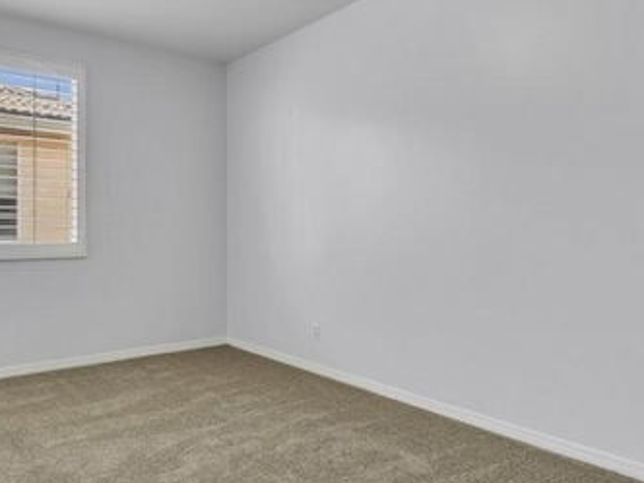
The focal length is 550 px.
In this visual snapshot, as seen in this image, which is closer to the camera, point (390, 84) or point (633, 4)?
point (633, 4)

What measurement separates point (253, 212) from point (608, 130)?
291 cm

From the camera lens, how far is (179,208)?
16.0 ft

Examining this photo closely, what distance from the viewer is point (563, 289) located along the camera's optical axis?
2986 millimetres

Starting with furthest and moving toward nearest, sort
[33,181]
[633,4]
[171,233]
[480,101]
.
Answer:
[171,233] → [33,181] → [480,101] → [633,4]

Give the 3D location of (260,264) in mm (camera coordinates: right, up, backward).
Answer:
(-576, -204, -4849)

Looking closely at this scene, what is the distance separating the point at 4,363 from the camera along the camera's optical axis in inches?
150

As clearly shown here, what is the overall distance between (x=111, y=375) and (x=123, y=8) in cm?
276

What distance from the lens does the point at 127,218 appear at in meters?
4.52

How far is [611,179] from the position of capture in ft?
9.22

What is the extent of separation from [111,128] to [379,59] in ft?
7.41

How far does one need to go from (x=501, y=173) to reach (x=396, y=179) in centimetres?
73

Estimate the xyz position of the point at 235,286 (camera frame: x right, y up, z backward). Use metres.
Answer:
(-0.85, -0.42, -5.13)

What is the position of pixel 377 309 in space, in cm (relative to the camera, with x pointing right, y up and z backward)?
(35, -46, -388)

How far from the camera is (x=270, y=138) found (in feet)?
15.5

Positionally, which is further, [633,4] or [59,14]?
[59,14]

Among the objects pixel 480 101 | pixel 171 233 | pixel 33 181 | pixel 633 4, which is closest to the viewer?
pixel 633 4

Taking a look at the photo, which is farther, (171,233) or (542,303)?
(171,233)

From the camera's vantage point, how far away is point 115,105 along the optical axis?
14.5 feet

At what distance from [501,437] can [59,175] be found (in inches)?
141

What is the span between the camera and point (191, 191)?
495cm

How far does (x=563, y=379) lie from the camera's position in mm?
3005

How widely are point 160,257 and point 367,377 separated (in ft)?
6.89
